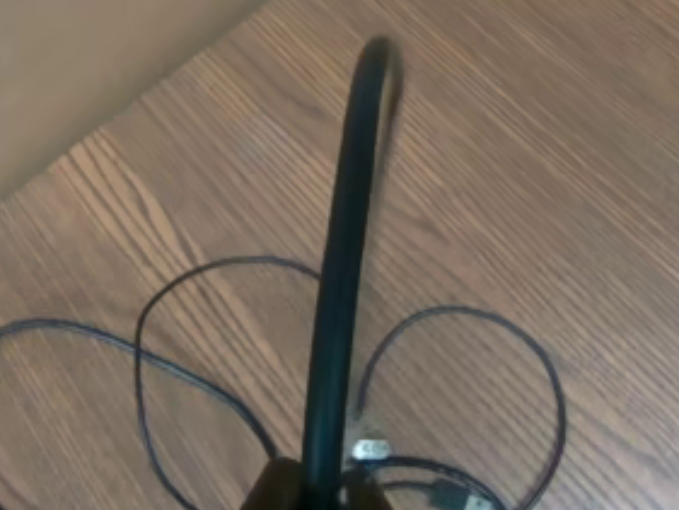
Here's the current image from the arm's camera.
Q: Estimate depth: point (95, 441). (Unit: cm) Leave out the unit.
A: 46.7
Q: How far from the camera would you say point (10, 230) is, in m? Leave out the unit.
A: 0.519
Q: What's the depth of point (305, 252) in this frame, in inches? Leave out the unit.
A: 19.4
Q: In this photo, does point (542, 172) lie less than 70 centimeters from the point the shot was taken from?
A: Yes.
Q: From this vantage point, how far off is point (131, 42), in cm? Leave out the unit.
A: 50.8
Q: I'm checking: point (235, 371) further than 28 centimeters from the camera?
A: Yes.
